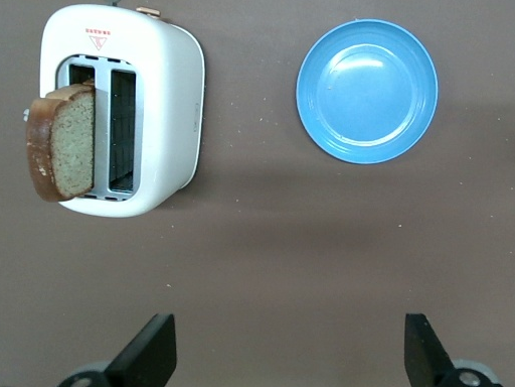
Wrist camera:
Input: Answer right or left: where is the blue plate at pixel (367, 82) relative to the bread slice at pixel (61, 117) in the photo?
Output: right
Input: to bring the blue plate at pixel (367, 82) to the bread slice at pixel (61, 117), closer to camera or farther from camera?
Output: closer
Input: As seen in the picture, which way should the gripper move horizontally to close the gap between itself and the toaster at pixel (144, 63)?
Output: left
